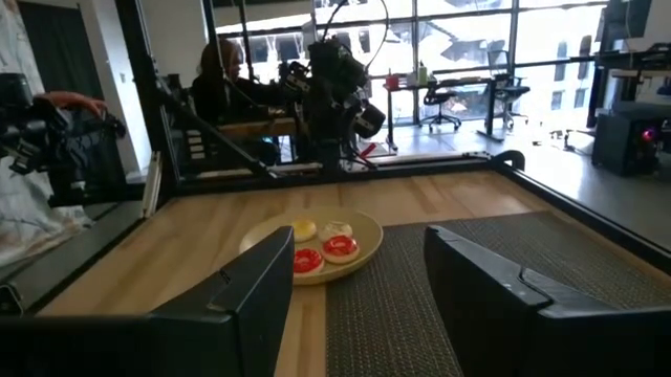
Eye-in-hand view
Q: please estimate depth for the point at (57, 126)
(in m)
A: Estimated at 0.68 m.
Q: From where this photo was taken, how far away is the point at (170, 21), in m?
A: Roughly 3.33 m from the viewpoint.
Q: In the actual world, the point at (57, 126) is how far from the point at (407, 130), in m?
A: Best guess: 3.84 m.
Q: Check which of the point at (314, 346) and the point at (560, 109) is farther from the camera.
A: The point at (560, 109) is farther.
